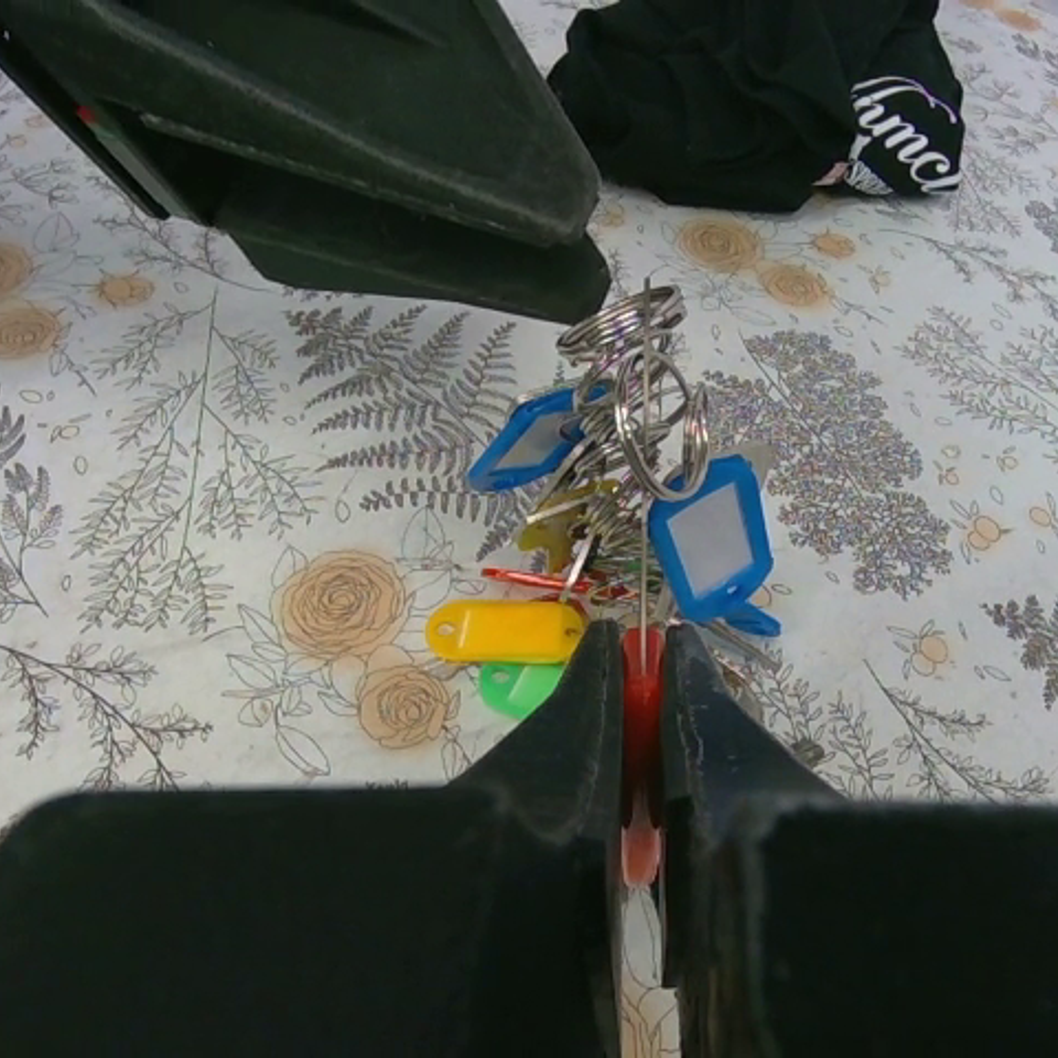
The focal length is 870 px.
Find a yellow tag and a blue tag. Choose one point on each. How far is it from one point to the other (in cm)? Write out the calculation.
Yellow tag: pixel (481, 629), depth ≈ 25.6 cm
Blue tag: pixel (708, 538), depth ≈ 16.7 cm
Offset in the image plane ≈ 6.7 cm
Depth offset = 25.6 − 16.7 = 8.9 cm
Distance = √(offset in the image plane² + depth offset²) = √(6.7² + 8.9²) = 11.1 cm
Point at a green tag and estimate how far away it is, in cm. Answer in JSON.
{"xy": [512, 688], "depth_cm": 25.7}
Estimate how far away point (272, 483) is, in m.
0.29
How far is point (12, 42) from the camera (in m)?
0.12
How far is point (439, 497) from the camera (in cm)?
29.7
